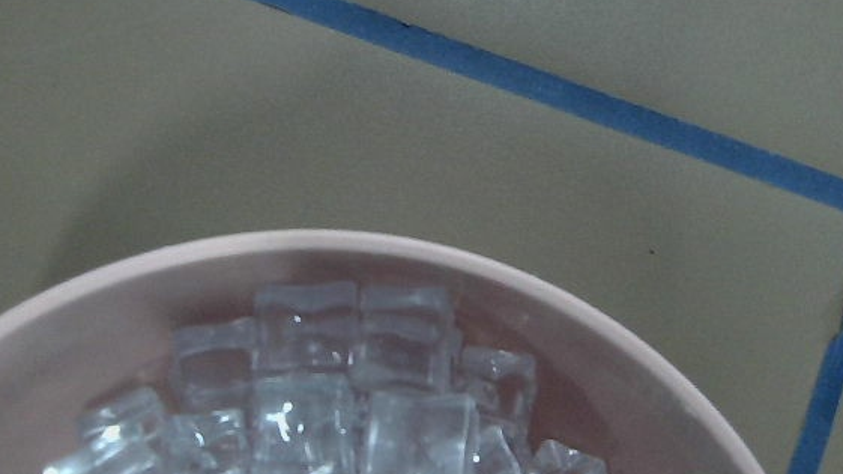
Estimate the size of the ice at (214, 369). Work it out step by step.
Physical size ≈ 2.0 cm
Opposite edges: (210, 326), (219, 408)
Apparent size = sqrt((219 - 210)^2 + (408 - 326)^2) = 82 px
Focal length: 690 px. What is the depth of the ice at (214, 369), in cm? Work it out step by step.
Distance = focal length * physical size / apparent size = 690 * 2.0 / 82 = 16.8 cm
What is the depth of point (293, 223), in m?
0.220
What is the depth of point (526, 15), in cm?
22.3
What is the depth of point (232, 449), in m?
0.166
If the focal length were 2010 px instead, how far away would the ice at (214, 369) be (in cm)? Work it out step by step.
Distance = focal length * physical size / apparent size = 2010 * 2.0 / 82 = 49.0 cm
